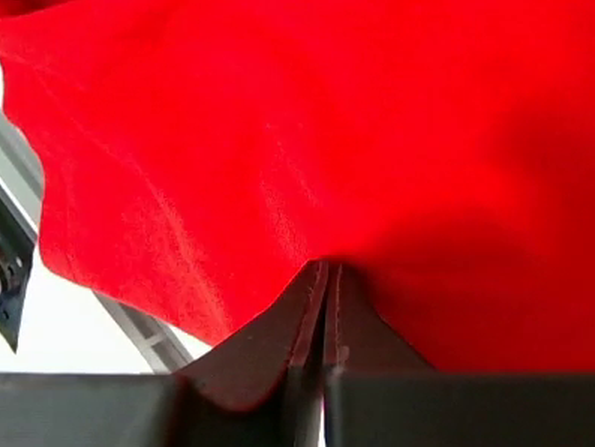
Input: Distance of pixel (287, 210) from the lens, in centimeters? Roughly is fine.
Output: The depth is 15 cm.
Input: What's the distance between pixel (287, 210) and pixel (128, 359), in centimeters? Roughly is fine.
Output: My estimate is 14 cm.
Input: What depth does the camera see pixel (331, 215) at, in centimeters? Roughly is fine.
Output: Maybe 14 cm.
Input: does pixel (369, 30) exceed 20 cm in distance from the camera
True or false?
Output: false
